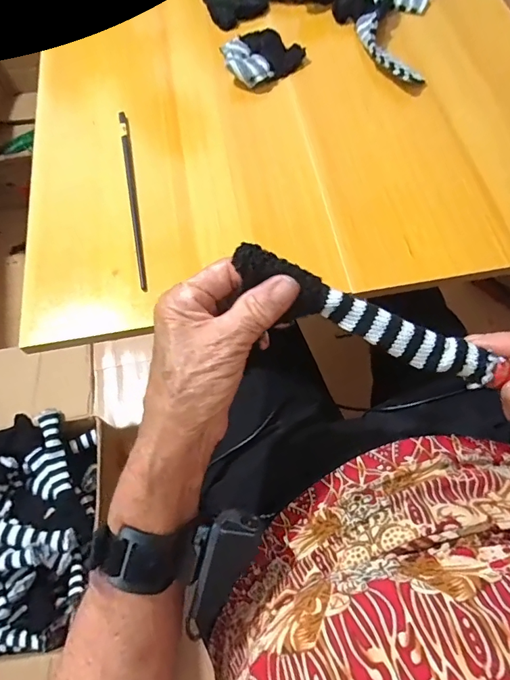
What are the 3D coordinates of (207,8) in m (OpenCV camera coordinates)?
(-0.064, -0.447, 0.583)

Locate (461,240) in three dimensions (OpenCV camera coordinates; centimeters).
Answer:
(19.5, -9.4, 40.9)

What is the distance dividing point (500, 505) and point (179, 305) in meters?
0.22

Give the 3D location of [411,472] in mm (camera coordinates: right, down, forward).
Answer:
(101, 86, 280)

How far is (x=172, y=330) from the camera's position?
24.8 centimetres

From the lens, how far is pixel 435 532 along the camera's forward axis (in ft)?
0.81

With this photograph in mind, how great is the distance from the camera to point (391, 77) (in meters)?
0.51

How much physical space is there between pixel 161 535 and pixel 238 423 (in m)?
0.17

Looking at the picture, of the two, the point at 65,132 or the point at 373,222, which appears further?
the point at 65,132

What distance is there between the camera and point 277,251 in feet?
1.36

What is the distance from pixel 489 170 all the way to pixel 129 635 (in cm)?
49.7

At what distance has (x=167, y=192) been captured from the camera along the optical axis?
448 mm

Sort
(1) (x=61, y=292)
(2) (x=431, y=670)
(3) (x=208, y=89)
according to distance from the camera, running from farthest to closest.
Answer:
(3) (x=208, y=89) > (1) (x=61, y=292) > (2) (x=431, y=670)

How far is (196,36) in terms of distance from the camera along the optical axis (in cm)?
56.2

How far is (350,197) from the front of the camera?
436 millimetres

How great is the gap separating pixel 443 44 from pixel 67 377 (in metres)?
0.68

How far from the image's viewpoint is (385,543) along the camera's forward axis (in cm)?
25.1

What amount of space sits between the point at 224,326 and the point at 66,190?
30.9 cm

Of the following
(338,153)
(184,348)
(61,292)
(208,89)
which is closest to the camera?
(184,348)

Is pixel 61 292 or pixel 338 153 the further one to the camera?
pixel 338 153

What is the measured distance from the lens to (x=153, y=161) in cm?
46.9

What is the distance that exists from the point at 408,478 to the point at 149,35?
61.5cm

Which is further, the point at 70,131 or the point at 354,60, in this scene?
the point at 354,60
